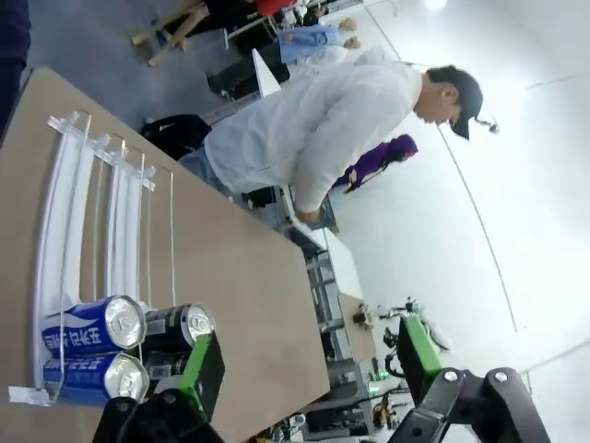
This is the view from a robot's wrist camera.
How far is it from the spot at pixel [302, 403] over to the spot at pixel [49, 185]? (Unit: m)
0.87 metres.
Which is nearer to us in this shot, the spot at pixel [440, 282] or the spot at pixel [258, 273]?
The spot at pixel [258, 273].
Would you say the spot at pixel [360, 381] lies more than 1.3 metres from where the camera is?
Yes.
need distance the spot at pixel [552, 379] to the spot at pixel [440, 282]
(Unit: m)
2.14 metres.
Does the spot at pixel [552, 379] appear closer to the camera than the spot at pixel [302, 403] in this picture?
No.
For this image, is the spot at pixel [49, 185] less than 0.21 metres away from the camera?
No.
